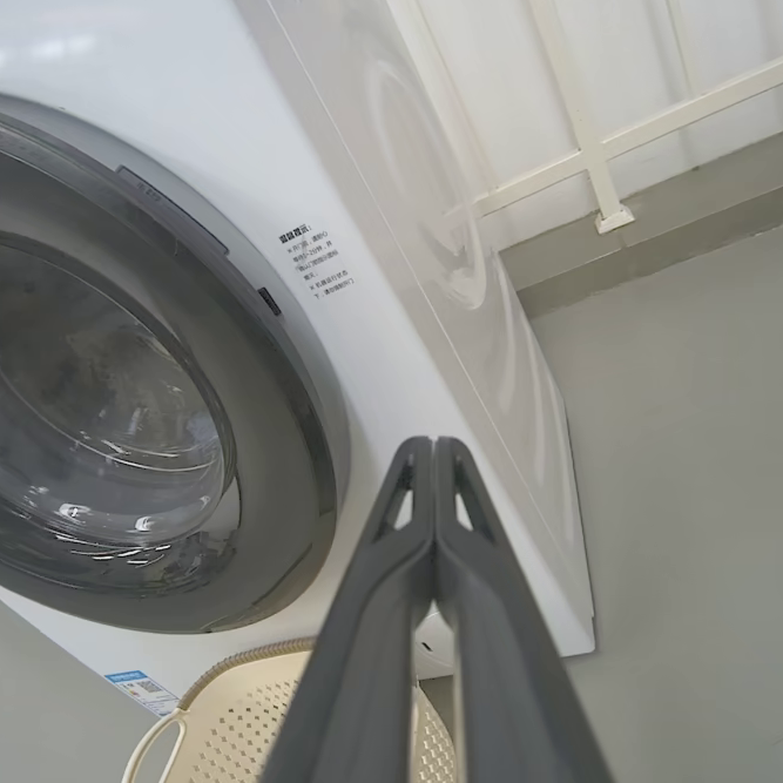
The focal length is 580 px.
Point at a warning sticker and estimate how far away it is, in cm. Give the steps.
Location: (308, 244)
Edge pixels: (299, 227), (335, 292)
Span in the image = sqrt((335 - 299)**2 + (292 - 227)**2) = 74 px
Real span ~ 4.6 cm
Distance = focal length * real span / span in the image = 580 * 4.6 / 74 = 36.1 cm
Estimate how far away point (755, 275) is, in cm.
92.8
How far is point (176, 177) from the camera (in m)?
0.34
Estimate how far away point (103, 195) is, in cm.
30.6
